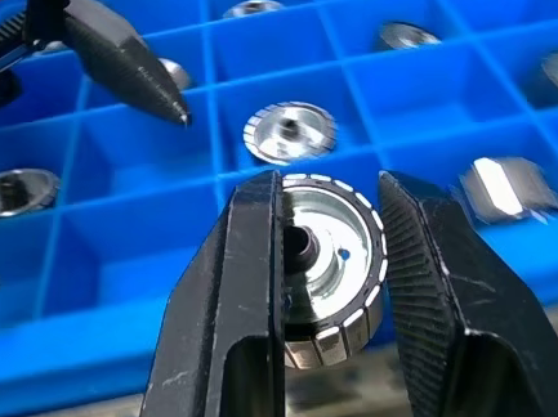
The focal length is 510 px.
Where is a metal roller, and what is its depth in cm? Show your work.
Pixel: (324, 269)
Edge pixels: (334, 179), (336, 364)
Size in pixels = sqrt((336 - 334)**2 + (364 - 179)**2) = 185 px
True size ~ 3.6 cm
Distance = focal length * true size / size in pixels = 510 * 3.6 / 185 = 9.9 cm
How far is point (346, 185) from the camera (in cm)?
10.5
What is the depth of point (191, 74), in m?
0.239
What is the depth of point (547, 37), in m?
0.208
